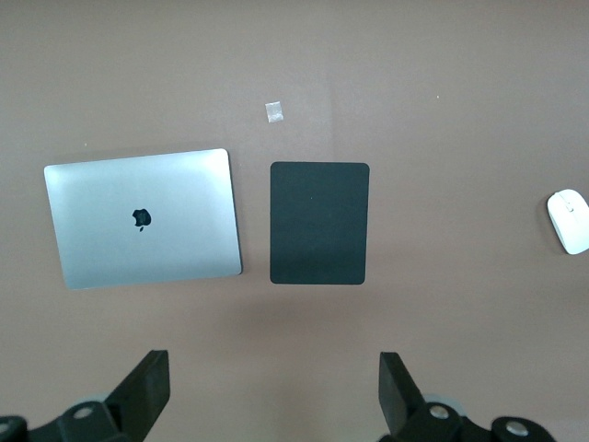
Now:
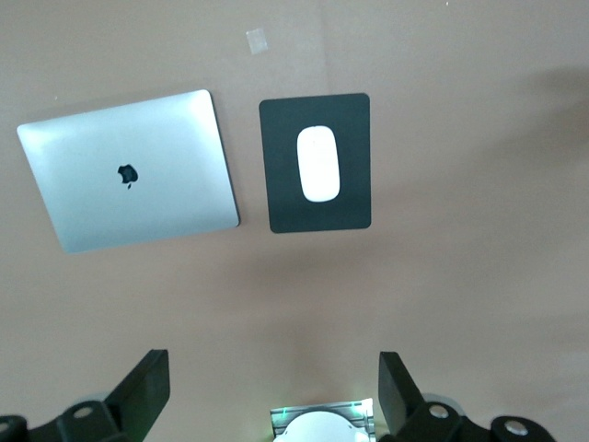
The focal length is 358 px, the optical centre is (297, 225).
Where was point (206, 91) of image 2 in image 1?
[224, 150]
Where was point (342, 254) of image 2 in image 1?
[336, 308]
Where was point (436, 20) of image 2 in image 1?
[428, 109]
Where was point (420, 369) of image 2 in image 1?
hidden
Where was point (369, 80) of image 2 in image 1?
[370, 153]
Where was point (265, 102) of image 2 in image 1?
[276, 164]
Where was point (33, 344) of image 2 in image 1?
[13, 383]
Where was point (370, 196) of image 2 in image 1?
[365, 255]
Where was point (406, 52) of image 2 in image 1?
[402, 132]
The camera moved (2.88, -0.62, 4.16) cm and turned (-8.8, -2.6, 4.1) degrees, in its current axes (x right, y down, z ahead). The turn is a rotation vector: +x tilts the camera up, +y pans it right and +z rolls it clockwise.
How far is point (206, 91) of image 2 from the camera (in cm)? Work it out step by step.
Match in image 1: (224, 150)
Lens distortion: small
With the camera's turn undone = (224, 150) rotated by (8.8, 2.6, -4.1) degrees = (231, 96)
Shift in x = 231 - 206 = 25 px
Pixels from centre = 231 - 297 = -66 px
Depth = (focal length × move right - pixels from centre × move ahead) / shift = (358 × 2.88 - (-66) × 4.16) / 25 = (1031.04 - (-274.56)) / 25 = 1305.6 / 25 = 52.2 cm
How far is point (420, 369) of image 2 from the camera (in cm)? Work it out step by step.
Match in image 1: hidden, so can't triangulate
Depth ≈ 65.7 cm
